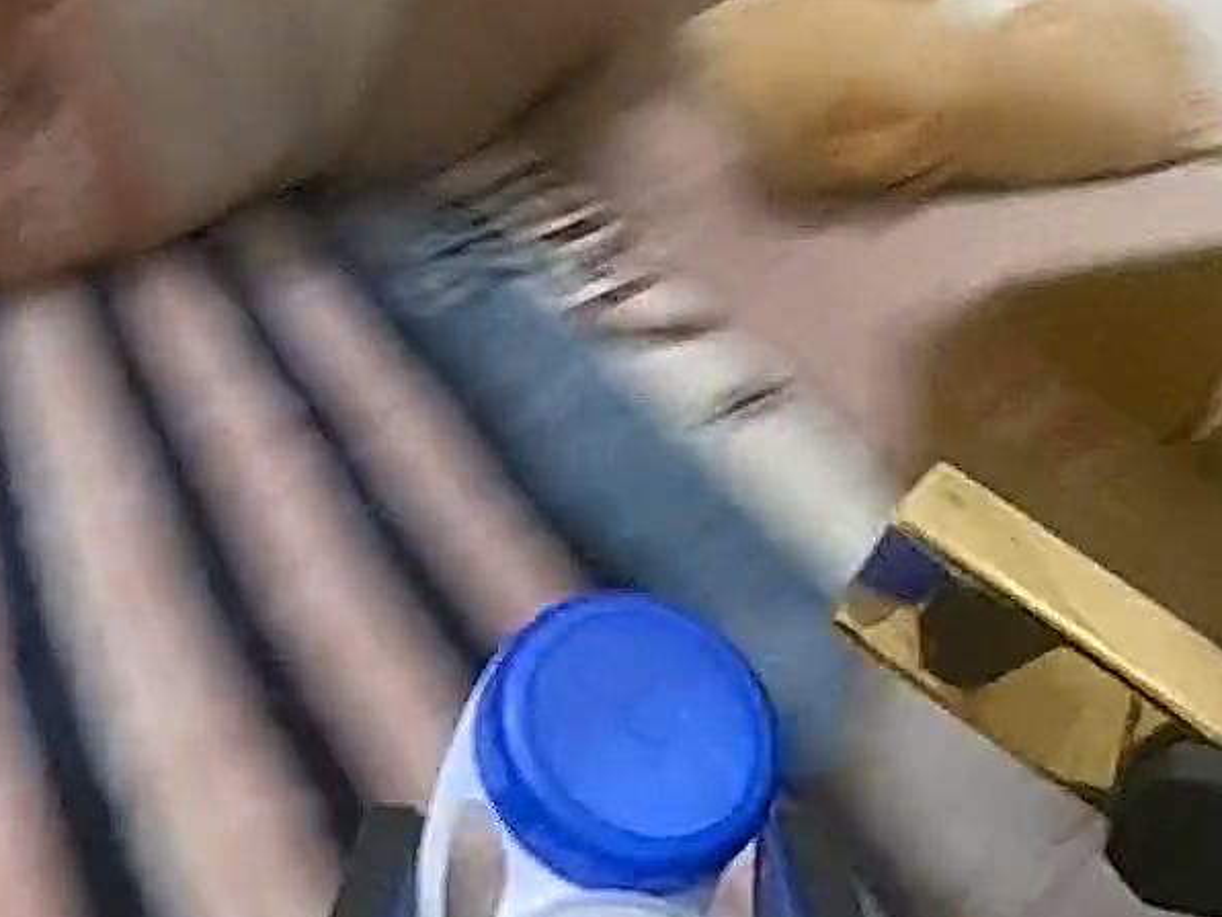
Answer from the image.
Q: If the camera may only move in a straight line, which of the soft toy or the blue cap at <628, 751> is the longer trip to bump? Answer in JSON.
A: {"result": "the soft toy"}
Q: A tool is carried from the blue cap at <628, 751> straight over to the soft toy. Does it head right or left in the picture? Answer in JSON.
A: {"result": "right"}
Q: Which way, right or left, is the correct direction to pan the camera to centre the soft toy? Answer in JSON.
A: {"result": "right"}
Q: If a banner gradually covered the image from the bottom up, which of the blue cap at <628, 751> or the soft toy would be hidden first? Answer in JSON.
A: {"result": "the blue cap"}
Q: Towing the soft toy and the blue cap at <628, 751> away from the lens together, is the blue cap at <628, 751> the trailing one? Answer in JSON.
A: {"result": "yes"}
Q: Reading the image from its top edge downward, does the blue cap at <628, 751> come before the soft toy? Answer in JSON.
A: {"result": "no"}
